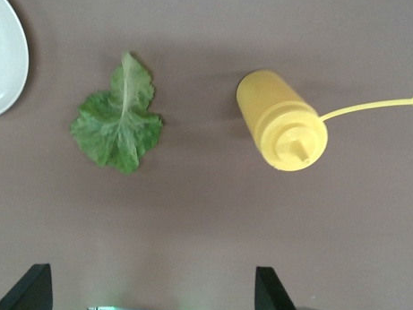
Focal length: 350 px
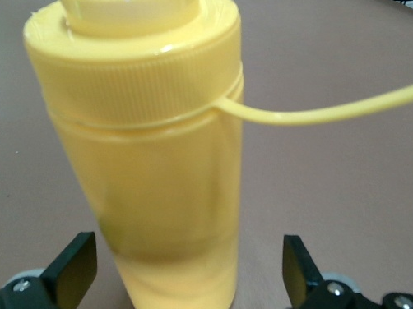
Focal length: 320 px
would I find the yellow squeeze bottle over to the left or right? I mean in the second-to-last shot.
right

